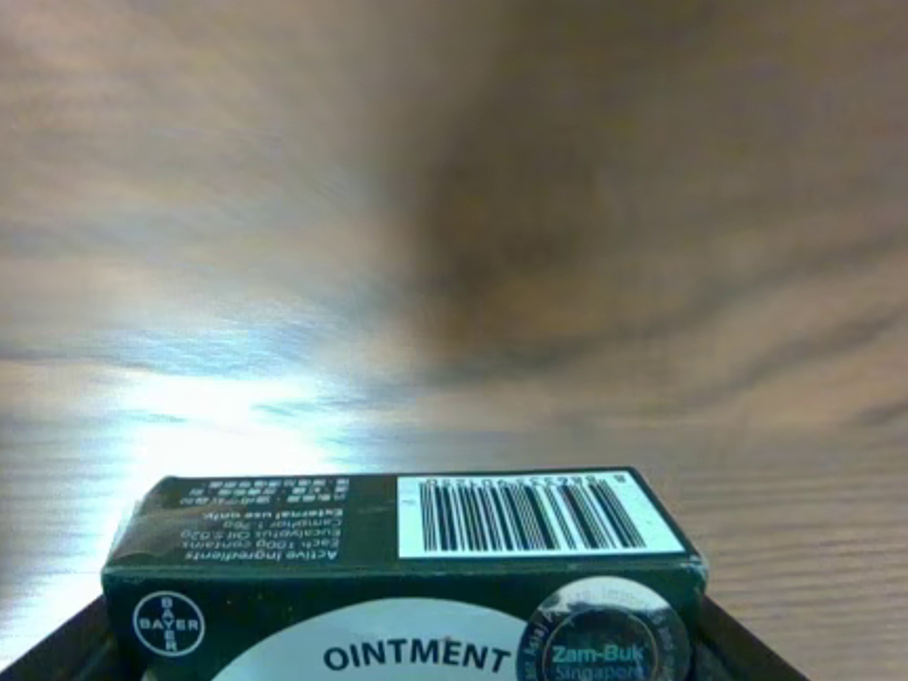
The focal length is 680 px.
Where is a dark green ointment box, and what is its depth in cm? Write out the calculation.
Pixel: (354, 610)
Opposite edges: (110, 610), (696, 608)
Size in pixels = √((696 - 110)² + (610 - 608)²) = 586 px
Real size ≈ 6.1 cm
Depth = focal length · real size / size in pixels = 680 · 6.1 / 586 = 7.1 cm
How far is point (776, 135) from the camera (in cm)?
15.8
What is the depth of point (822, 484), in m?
0.180
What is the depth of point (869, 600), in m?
0.189
